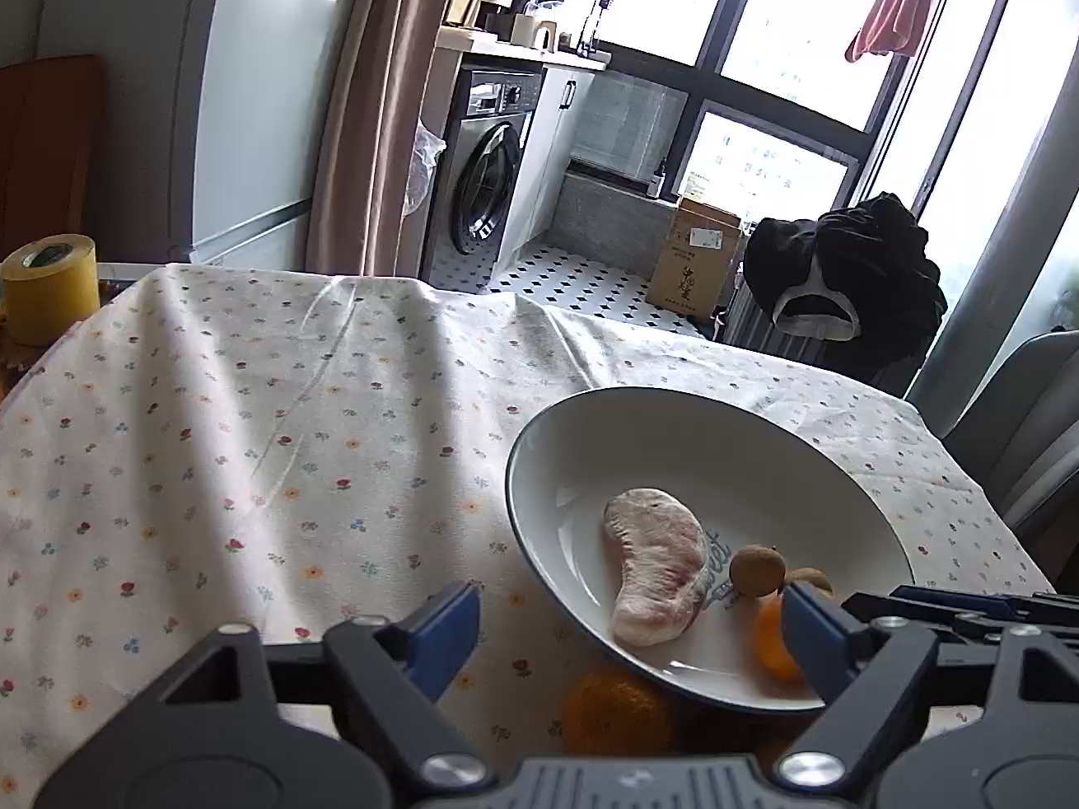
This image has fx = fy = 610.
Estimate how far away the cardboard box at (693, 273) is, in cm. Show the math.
Actual size: about 48.0 cm
Endpoints: (679, 315), (716, 208)
Size in the image = sqrt((716 - 679)^2 + (315 - 208)^2) = 113 px
Depth = focal length * actual size / size in the image = 610 * 48.0 / 113 = 259.1 cm
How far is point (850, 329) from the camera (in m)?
1.181
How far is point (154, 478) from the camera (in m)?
0.225
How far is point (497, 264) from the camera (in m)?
2.264
